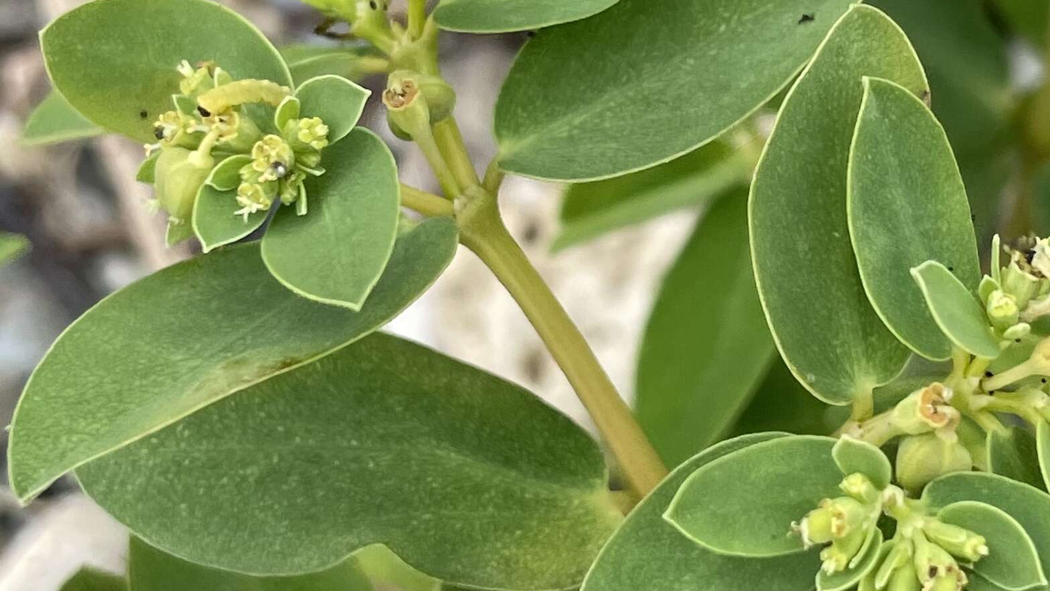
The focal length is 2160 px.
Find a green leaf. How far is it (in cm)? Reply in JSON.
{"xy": [369, 475], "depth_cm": 8.5}
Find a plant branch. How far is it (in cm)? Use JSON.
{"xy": [561, 339], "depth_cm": 8.6}
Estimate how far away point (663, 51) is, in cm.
8.5
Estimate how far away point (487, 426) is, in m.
0.088
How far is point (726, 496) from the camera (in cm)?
7.8
